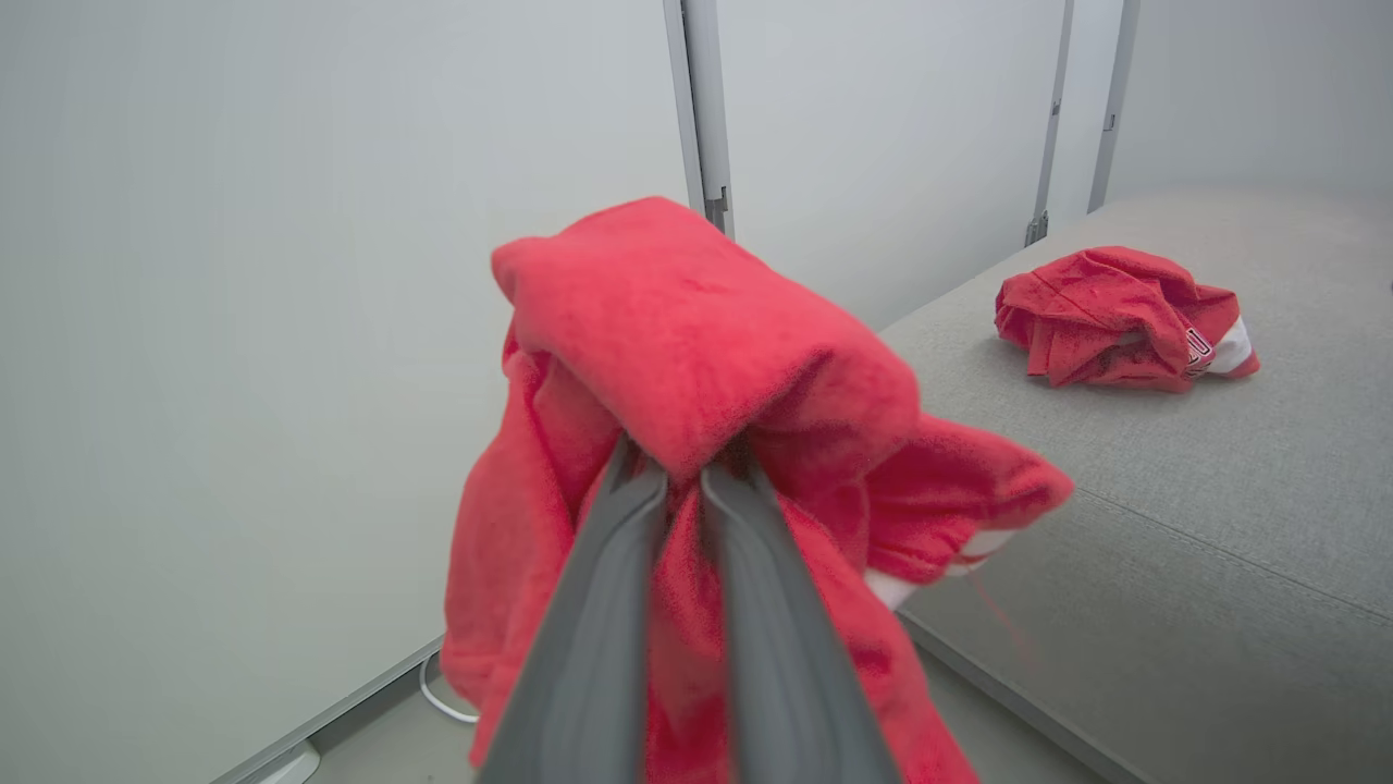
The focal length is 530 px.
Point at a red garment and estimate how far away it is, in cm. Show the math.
Pixel: (1110, 314)
Endpoints: (1125, 386), (1131, 250)
Size in pixels = sqrt((1131 - 1125)^2 + (386 - 250)^2) = 136 px
Actual size ≈ 10.9 cm
Depth = focal length * actual size / size in pixels = 530 * 10.9 / 136 = 42.5 cm
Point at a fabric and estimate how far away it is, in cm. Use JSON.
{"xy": [1192, 597], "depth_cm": 33.6}
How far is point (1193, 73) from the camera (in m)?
1.049
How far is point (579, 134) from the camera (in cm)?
59.8
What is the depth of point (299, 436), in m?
0.511
